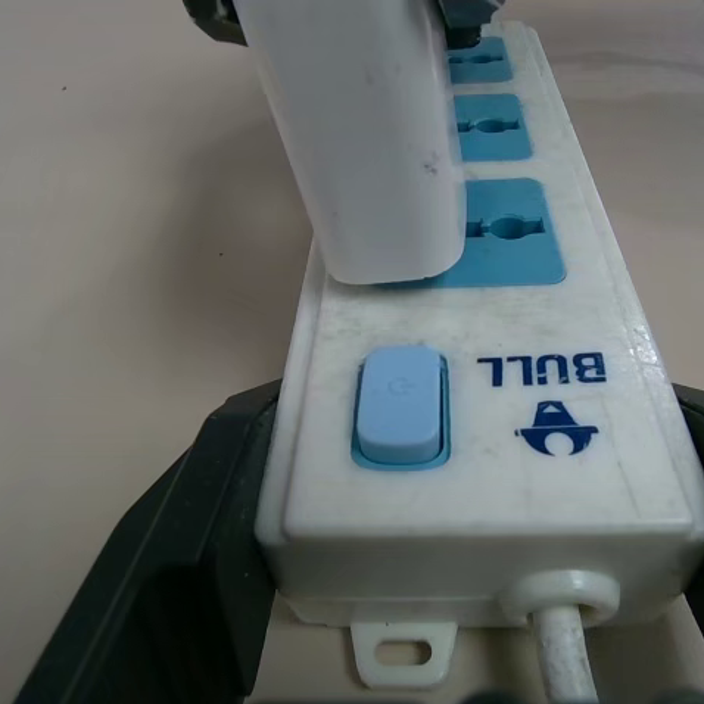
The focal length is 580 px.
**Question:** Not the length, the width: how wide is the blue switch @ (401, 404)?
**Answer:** 12 mm

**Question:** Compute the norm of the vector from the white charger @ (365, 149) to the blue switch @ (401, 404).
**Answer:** 33 mm

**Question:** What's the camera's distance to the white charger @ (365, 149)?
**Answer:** 75 mm

